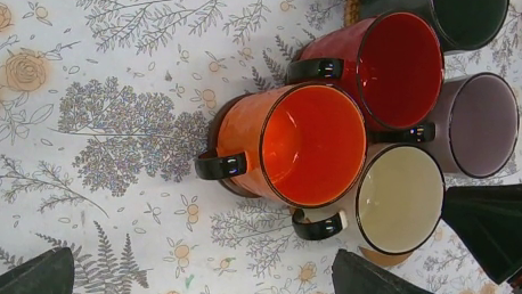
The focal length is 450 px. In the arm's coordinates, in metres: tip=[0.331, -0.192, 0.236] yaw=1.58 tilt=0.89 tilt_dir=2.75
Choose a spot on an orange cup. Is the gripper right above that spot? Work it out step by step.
Orange cup: pixel (291, 141)
Spot straight below the gripper: (86, 207)
Gap right in the picture ≈ 0.170 m
Gap up in the picture ≈ 0.053 m
Picture right, in the arm's axes = (cos(yaw), sin(yaw)) = (cos(1.58), sin(1.58)) = (-0.009, 1.000)
Picture up, in the arm's axes = (-sin(yaw), cos(yaw)) = (-1.000, -0.009)
Move = gap right × picture right + gap up × picture up = 0.170 × (-0.009, 1.000) + 0.053 × (-1.000, -0.009) = (-0.055, 0.170) m
Goal = tip + move = (0.331, -0.192) + (-0.055, 0.170) = (0.276, -0.022) m
Distance to move = √((-0.055)² + 0.170²) = 0.179 m
Lined up (within 0.02 m)? 0.179 ≥ 0.02, so no
